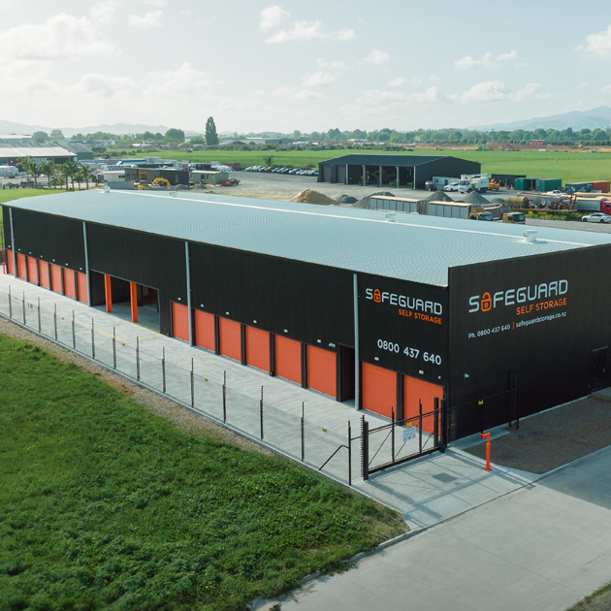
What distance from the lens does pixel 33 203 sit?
62.1 metres

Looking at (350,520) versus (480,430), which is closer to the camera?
(350,520)

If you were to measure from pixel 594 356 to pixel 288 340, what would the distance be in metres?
13.4

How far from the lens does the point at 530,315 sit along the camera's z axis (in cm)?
2996

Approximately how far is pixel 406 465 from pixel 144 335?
22494mm

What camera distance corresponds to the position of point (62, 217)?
55.0 m

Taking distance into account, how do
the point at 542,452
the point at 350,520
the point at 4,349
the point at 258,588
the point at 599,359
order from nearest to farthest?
1. the point at 258,588
2. the point at 350,520
3. the point at 542,452
4. the point at 599,359
5. the point at 4,349

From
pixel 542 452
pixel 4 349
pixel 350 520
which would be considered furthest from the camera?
pixel 4 349

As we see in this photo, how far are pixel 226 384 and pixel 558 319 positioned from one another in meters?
14.5

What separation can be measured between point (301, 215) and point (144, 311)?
1267 cm

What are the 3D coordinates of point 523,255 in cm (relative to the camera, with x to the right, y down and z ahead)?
(838, -192, 2980)

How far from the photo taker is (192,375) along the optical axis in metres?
33.2

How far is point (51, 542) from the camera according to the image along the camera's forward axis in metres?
20.3

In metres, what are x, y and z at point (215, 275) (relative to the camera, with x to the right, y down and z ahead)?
(-4.62, -1.52, 39.99)

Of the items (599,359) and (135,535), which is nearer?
(135,535)

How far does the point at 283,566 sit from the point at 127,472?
765 centimetres

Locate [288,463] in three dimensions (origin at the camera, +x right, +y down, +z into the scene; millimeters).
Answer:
(-567, 5268, 25755)

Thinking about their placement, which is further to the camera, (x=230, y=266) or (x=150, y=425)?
(x=230, y=266)

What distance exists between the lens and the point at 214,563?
63.3 feet

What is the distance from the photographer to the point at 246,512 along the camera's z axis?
22.0m

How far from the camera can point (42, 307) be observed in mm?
51153

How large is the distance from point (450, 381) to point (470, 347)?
1513 millimetres

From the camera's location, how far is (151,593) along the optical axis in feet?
59.1
